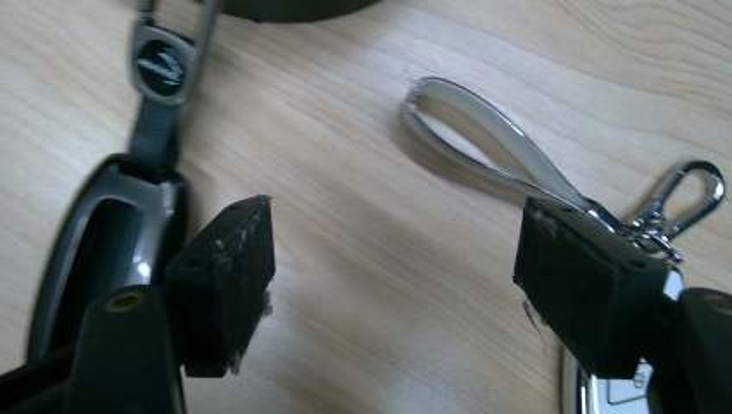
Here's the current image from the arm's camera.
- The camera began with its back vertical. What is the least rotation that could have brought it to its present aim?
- 86 degrees
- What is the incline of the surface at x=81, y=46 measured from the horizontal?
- 0 degrees
